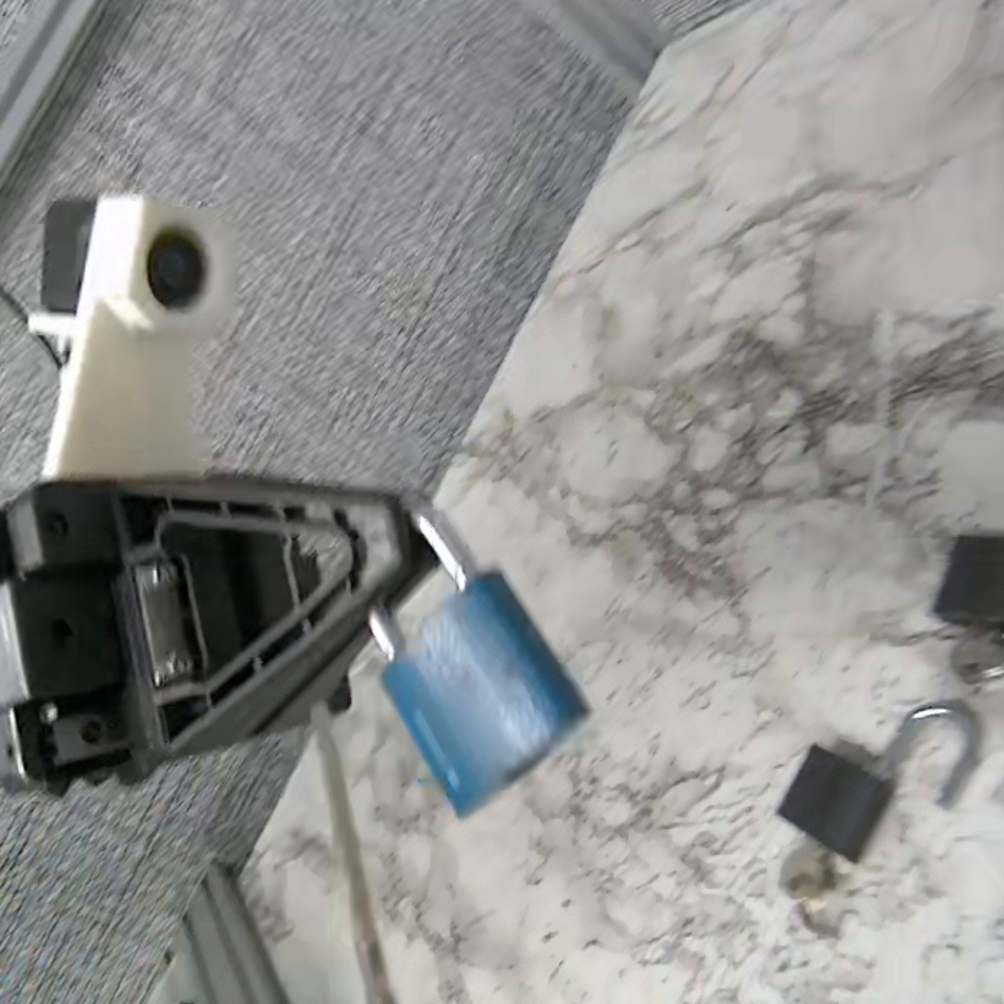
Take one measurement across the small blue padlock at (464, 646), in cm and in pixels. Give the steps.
Physical size ≈ 3.4 cm
Edge pixels: (390, 696), (523, 608)
Apparent size = √((523 - 390)² + (696 - 608)²) = 159 px
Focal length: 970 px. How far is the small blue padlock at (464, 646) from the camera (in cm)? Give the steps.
Depth = focal length × physical size / apparent size = 970 × 3.4 / 159 = 20.7 cm
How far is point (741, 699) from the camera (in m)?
0.396
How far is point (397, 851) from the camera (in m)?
0.557
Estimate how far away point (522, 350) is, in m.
0.744
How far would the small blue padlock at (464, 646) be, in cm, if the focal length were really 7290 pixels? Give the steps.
Depth = focal length × physical size / apparent size = 7290 × 3.4 / 159 = 155.9 cm
